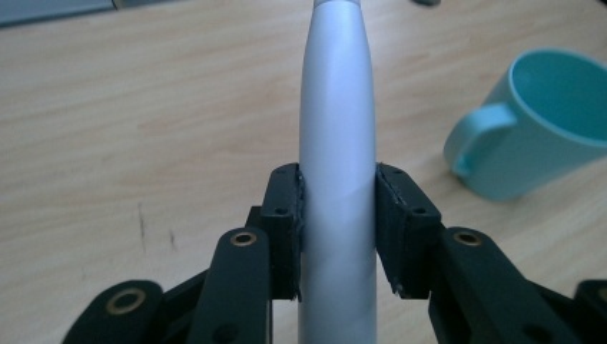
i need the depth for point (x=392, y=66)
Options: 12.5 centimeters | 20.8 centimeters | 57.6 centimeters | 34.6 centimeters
34.6 centimeters
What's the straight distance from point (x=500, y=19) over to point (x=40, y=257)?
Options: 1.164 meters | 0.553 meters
0.553 meters
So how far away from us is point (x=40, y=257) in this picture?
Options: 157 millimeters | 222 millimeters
222 millimeters
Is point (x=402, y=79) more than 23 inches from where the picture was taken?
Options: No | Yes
No
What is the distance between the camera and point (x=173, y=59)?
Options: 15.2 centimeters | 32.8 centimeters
32.8 centimeters
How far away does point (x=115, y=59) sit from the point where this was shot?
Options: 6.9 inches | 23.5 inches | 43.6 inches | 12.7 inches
12.7 inches
